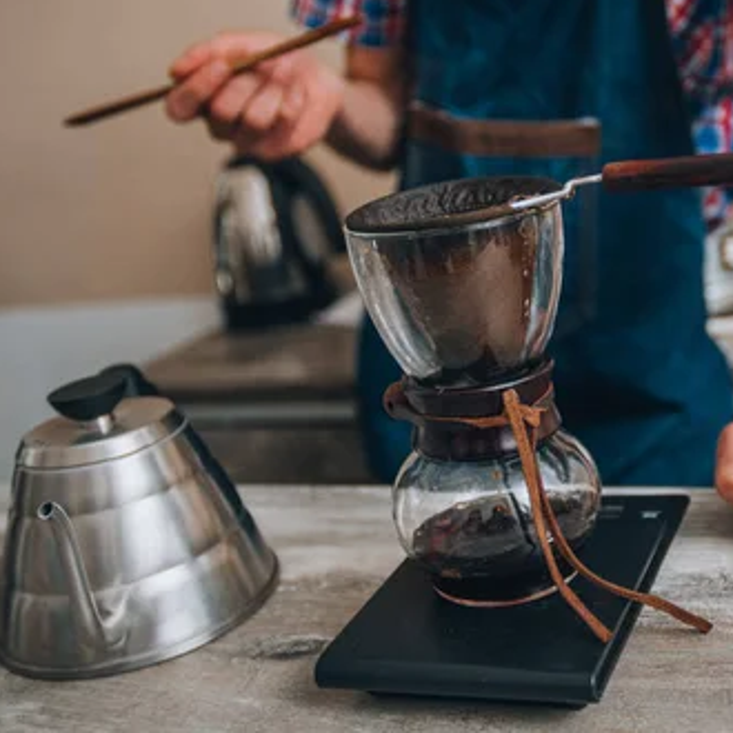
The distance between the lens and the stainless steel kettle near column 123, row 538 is 0.85 m.
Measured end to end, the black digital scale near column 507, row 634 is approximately 0.17 m.
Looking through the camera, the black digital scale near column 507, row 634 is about 0.80 m away.
